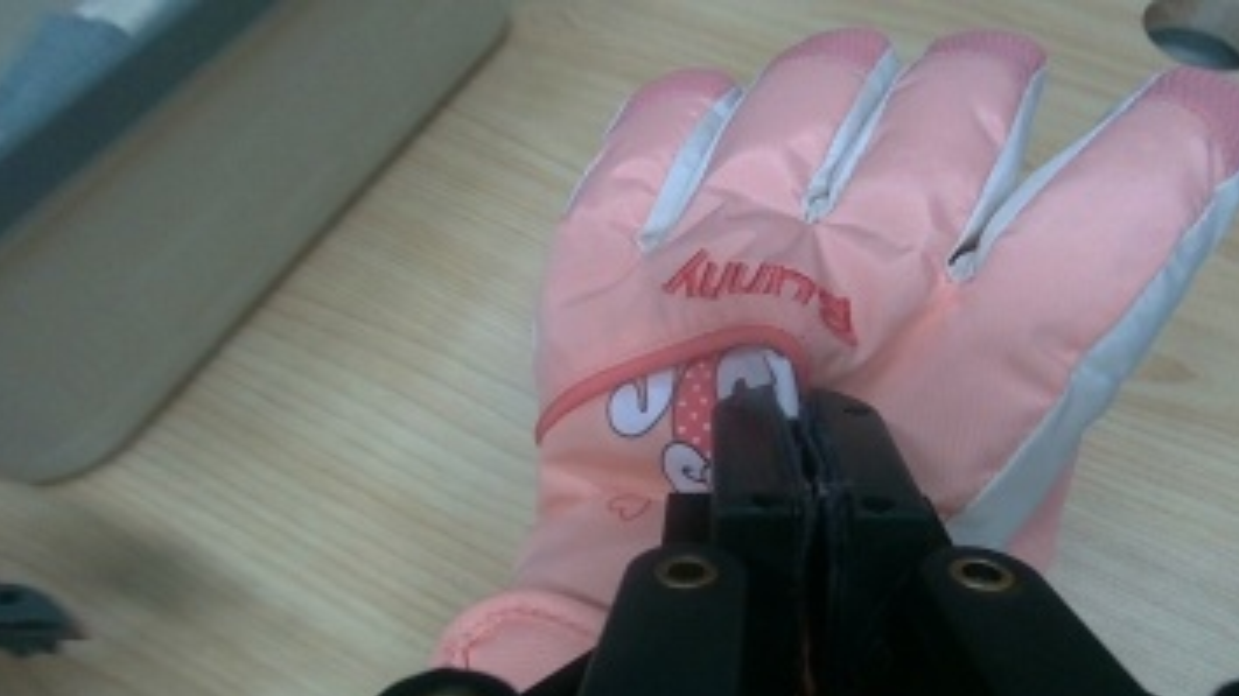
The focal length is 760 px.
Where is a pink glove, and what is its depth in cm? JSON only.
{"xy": [803, 246], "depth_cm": 13.3}
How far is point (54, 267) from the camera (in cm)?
18.6
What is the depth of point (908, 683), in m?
0.077
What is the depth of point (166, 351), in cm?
22.6
